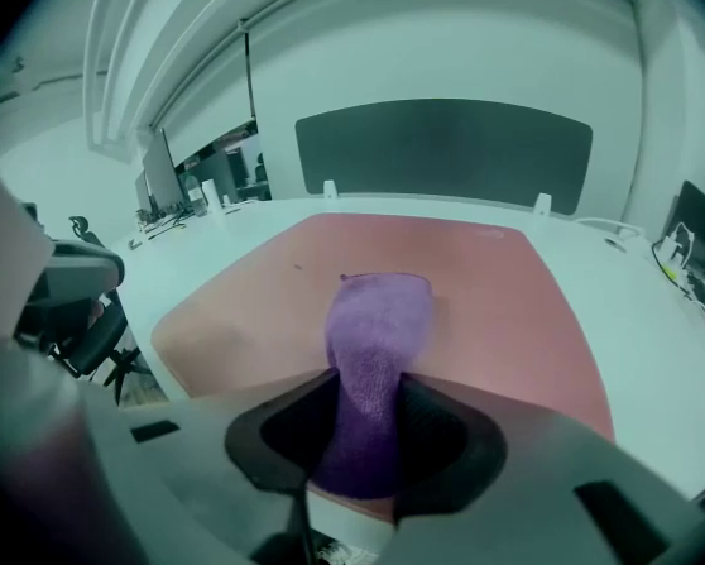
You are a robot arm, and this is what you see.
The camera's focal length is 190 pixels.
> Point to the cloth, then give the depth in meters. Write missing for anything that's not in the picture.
(372, 364), 0.080 m
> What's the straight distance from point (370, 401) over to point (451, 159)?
0.502 m
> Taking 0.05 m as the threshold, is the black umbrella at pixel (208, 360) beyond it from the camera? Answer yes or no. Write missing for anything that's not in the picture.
missing
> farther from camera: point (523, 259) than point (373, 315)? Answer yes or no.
Yes
